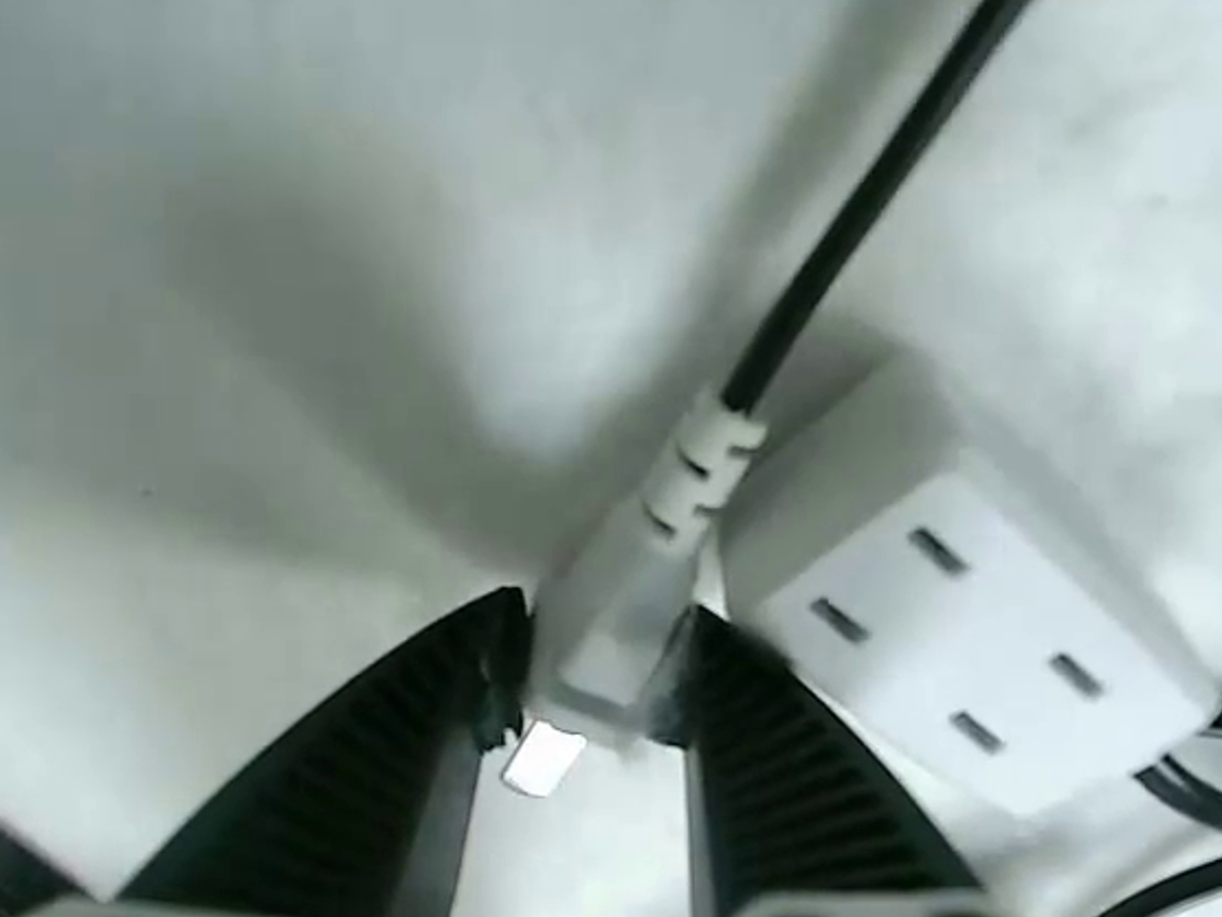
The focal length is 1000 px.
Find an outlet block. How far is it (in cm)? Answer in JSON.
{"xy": [979, 656], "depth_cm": 10.4}
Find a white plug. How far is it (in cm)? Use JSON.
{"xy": [638, 572], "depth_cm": 11.0}
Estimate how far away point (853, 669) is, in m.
0.11
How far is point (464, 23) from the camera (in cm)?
9.1
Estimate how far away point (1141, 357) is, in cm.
10.6
